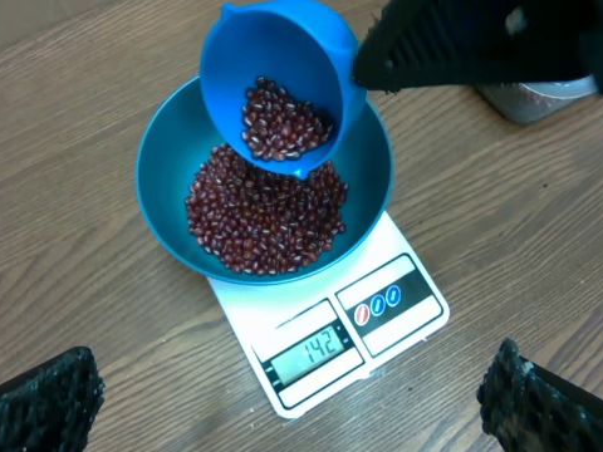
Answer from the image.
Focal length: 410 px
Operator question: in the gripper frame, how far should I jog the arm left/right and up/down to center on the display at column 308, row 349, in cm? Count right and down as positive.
0.7, 14.3
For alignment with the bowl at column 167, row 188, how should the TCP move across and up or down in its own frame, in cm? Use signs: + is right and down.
-9.5, 3.3
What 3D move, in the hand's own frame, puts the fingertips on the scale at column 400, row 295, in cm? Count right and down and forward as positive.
7.8, 11.5, 18.9
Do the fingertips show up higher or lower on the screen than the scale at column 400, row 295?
lower
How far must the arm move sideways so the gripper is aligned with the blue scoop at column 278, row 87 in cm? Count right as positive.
-1.2
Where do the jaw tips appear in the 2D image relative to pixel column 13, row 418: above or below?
above
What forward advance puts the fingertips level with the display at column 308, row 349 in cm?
16.1
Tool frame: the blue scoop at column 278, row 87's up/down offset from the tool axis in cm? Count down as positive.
-4.1
